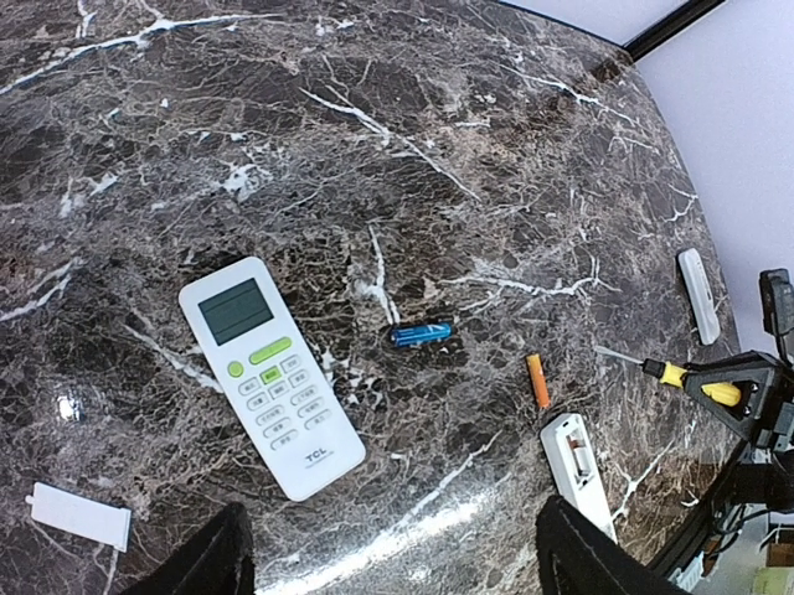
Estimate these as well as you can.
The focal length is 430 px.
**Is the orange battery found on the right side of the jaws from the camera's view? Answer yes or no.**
Yes.

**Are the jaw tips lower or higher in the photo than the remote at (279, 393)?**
Lower.

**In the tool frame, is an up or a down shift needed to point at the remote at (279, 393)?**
Down.

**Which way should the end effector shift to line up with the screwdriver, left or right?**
Right.

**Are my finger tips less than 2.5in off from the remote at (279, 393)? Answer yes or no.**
No.

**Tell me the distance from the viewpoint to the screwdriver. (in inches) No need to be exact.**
12in.

